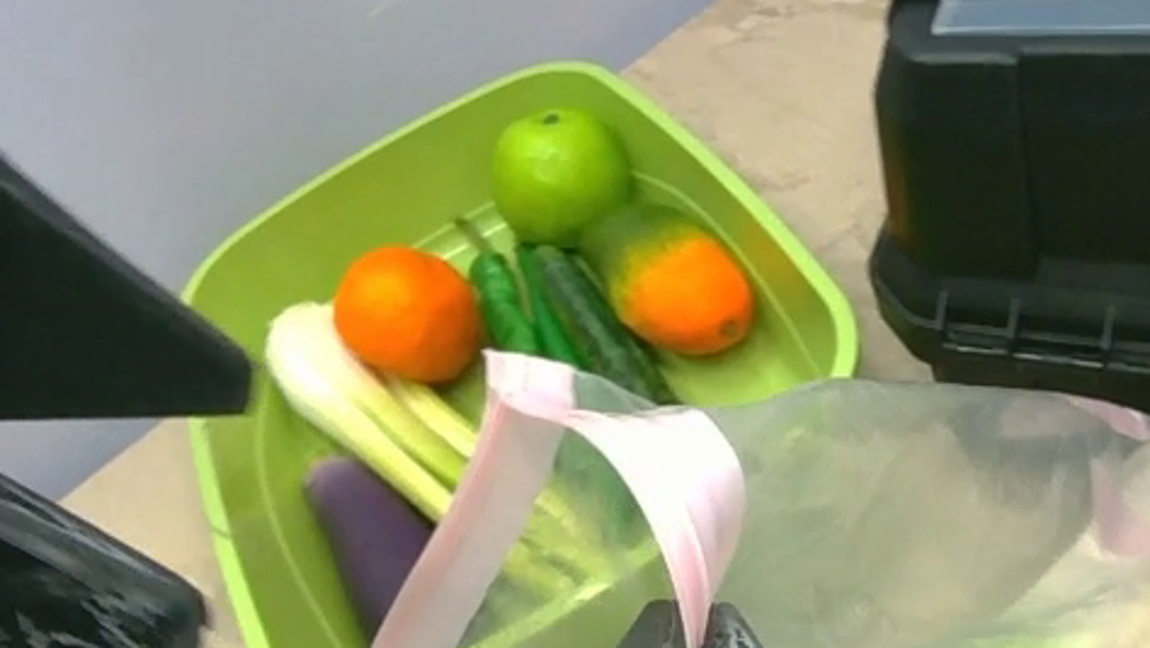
the orange-green fruit at (680,294) breadth ... 2.5 inches
gripper opening for the orange fruit at (408,324) ... 3.1 inches
deeper object, the orange fruit at (408,324) vs the lime-green tray at (408,185) ... the lime-green tray
viewer distance to the orange-green fruit at (680,294) ... 20.1 inches
